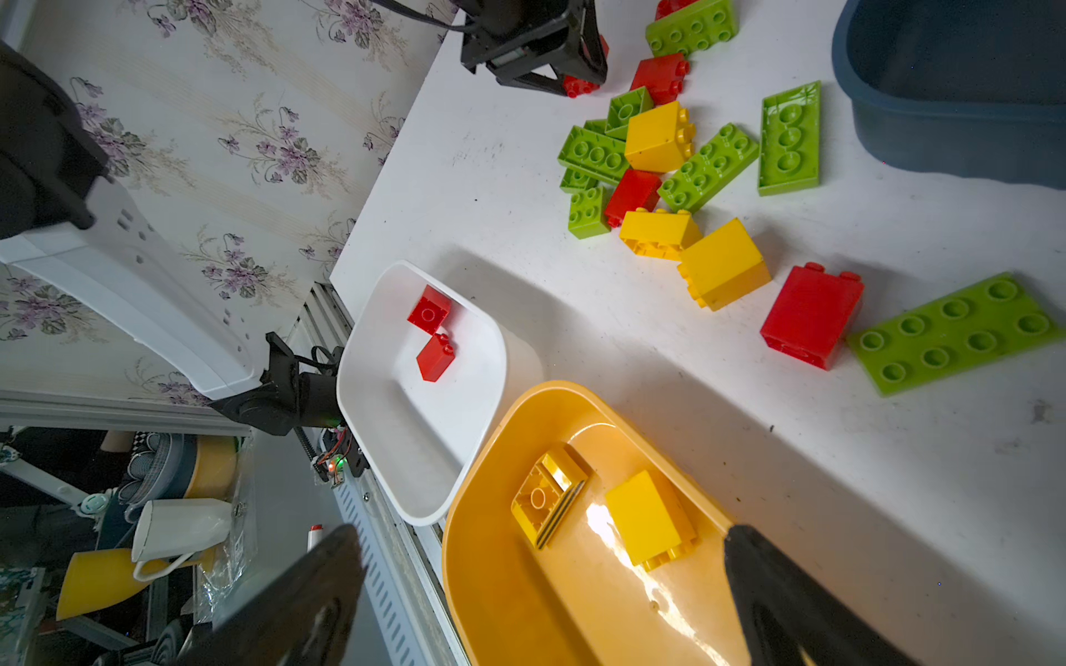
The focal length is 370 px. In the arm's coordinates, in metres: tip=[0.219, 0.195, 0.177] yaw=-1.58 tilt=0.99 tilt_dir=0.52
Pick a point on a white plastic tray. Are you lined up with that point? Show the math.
White plastic tray: pixel (420, 424)
Going straight down, the gripper lands at: (711, 501)
Error right in the image ≈ -0.289 m
Error up in the image ≈ 0.062 m
Image right, in the arm's axes = (cos(yaw), sin(yaw)) = (cos(-1.58), sin(-1.58)) = (-0.009, -1.000)
Image up, in the arm's axes = (-sin(yaw), cos(yaw)) = (1.000, -0.009)
Move = error right × image right + error up × image up = -0.289 × (-0.009, -1.000) + 0.062 × (1.000, -0.009) = (0.065, 0.288) m
New position = tip + move = (0.219, 0.195) + (0.065, 0.288) = (0.284, 0.483) m
Length of the move = √(0.065² + 0.288²) = 0.295 m
Lined up (within 0.02 m)? 0.295 ≥ 0.02, so no
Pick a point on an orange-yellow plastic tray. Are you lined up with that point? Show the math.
Orange-yellow plastic tray: pixel (560, 604)
Going straight down, the gripper lands at: (711, 501)
Error right in the image ≈ -0.110 m
Error up in the image ≈ -0.066 m
Image right, in the arm's axes = (cos(yaw), sin(yaw)) = (cos(-1.58), sin(-1.58)) = (-0.009, -1.000)
Image up, in the arm's axes = (-sin(yaw), cos(yaw)) = (1.000, -0.009)
Move = error right × image right + error up × image up = -0.110 × (-0.009, -1.000) + (-0.066) × (1.000, -0.009) = (-0.065, 0.111) m
New position = tip + move = (0.219, 0.195) + (-0.065, 0.111) = (0.154, 0.306) m
Length of the move = √((-0.065)² + 0.111²) = 0.129 m
Lined up (within 0.02 m)? 0.129 ≥ 0.02, so no
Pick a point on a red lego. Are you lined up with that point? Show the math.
Red lego: pixel (816, 306)
Going straight down, the gripper lands at: (711, 501)
Error right in the image ≈ 0.071 m
Error up in the image ≈ 0.089 m
Image right, in the arm's axes = (cos(yaw), sin(yaw)) = (cos(-1.58), sin(-1.58)) = (-0.009, -1.000)
Image up, in the arm's axes = (-sin(yaw), cos(yaw)) = (1.000, -0.009)
Move = error right × image right + error up × image up = 0.071 × (-0.009, -1.000) + 0.089 × (1.000, -0.009) = (0.088, -0.072) m
New position = tip + move = (0.219, 0.195) + (0.088, -0.072) = (0.307, 0.123) m
Length of the move = √(0.088² + (-0.072)²) = 0.114 m
Lined up (within 0.02 m)? 0.114 ≥ 0.02, so no
